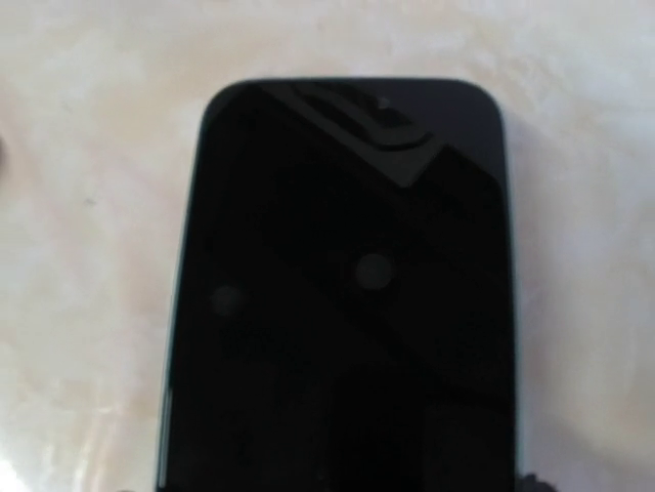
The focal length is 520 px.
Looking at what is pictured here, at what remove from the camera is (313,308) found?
106 mm

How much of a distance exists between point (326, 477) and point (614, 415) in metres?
0.075

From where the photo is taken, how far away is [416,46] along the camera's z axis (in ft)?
0.508

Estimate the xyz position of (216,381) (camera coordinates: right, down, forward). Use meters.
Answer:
(-0.021, 0.027, 0.102)

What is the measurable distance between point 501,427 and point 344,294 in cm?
4.1

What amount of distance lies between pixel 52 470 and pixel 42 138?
0.322ft

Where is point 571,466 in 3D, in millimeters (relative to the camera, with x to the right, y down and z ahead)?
(60, 53, 113)

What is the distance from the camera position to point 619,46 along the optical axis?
0.153 m

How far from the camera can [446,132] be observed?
0.116 metres

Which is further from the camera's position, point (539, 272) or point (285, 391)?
point (539, 272)

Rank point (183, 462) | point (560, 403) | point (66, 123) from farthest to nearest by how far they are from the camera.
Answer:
point (66, 123), point (560, 403), point (183, 462)

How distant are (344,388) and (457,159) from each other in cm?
5.6

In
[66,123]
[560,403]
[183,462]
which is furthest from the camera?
[66,123]

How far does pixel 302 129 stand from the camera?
119mm

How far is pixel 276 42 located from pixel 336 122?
5.5 centimetres

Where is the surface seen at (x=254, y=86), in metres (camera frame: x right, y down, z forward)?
(-0.017, -0.039, 0.123)

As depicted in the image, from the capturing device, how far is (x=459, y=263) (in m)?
0.107

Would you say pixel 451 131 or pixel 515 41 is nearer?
pixel 451 131

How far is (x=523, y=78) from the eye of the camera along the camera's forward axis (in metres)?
0.150

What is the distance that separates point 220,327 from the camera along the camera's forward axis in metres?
0.105

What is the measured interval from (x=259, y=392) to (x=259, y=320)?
0.014 m

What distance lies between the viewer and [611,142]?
0.464 ft
